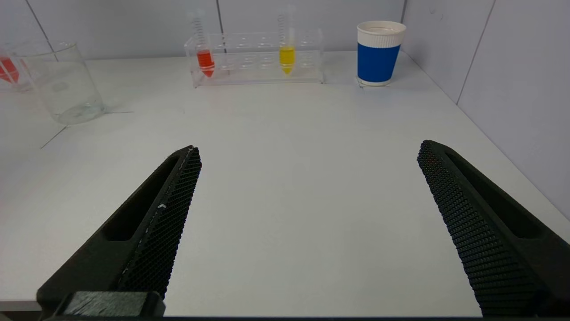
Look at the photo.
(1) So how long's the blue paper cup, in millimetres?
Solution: I'd put the blue paper cup at 107 mm.
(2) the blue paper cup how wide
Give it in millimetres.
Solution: Roughly 63 mm.
